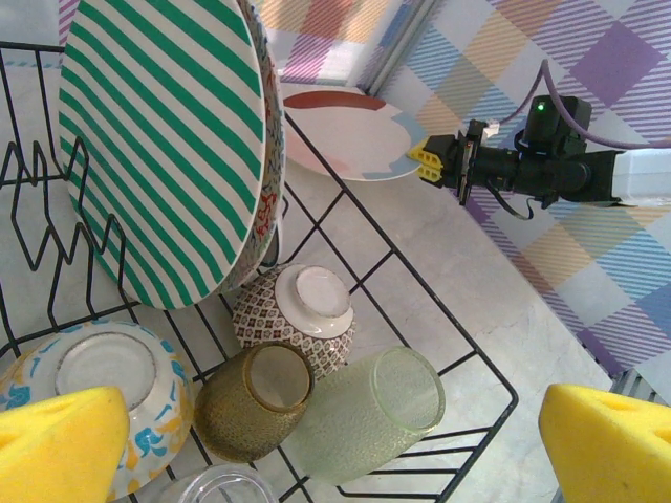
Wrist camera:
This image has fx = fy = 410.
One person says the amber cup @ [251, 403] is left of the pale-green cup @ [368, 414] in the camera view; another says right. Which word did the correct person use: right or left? left
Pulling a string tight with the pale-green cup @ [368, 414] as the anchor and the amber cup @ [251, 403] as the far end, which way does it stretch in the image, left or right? left
